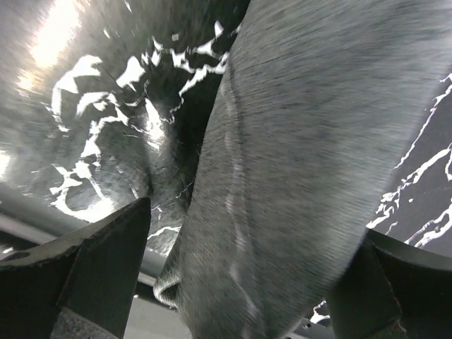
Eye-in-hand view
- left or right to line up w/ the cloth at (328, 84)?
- It's right for the cloth at (328, 84).
